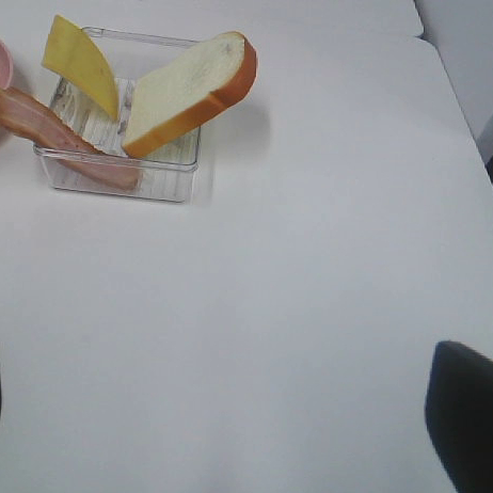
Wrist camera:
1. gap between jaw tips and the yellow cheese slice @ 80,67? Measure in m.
0.435
